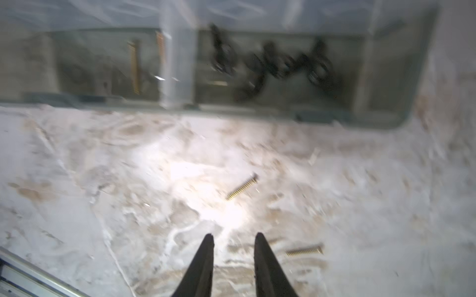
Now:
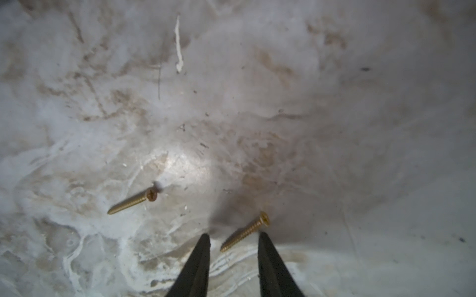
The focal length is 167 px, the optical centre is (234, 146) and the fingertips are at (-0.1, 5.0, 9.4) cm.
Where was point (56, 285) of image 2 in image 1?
[150, 246]
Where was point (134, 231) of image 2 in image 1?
[238, 226]
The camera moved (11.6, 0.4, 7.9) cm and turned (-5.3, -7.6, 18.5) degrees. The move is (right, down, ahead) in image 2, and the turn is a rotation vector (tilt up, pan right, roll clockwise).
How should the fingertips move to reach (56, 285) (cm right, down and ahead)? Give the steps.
Match in image 1: (150, 246)
Lens distortion: small
Without the rotation = (150, 246) rotated by (5.3, 7.6, -18.5) degrees = (209, 238)
Parallax in x = 209 - 56 = 153 px
Pixels from centre = 209 - 234 = -25 px
Depth = (focal length * move right - pixels from centre * move ahead) / parallax = (167 * 11.6 - (-25) * 7.9) / 153 = (1937.2 - (-197.5)) / 153 = 2134.7 / 153 = 14.0 cm
Right of the camera: about -15.0 cm
Down from the camera: about 11.0 cm
From the fingertips = (right, down, depth) - fingertips = (-15.0, 11.0, 14.0) - (-0.1, 5.0, 9.4) = (-14.9, 6.0, 4.6) cm
Between the fingers? no
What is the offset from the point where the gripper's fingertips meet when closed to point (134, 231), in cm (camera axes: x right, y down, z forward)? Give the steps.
Match in image 1: (238, 226)
Lens distortion: small
Without the rotation = (238, 226) rotated by (5.3, 7.6, -18.5) degrees = (282, 201)
Parallax in x = 282 - 134 = 148 px
Pixels from centre = 282 - 234 = 48 px
Depth = (focal length * move right - pixels from centre * move ahead) / parallax = (167 * 11.6 - 48 * 7.9) / 148 = (1937.2 - 379.2) / 148 = 1558 / 148 = 10.5 cm
Right of the camera: about -6.3 cm
Down from the camera: about 5.0 cm
From the fingertips = (right, down, depth) - fingertips = (-6.3, 5.0, 10.5) - (-0.1, 5.0, 9.4) = (-6.2, 0.0, 1.1) cm
Between the fingers? no
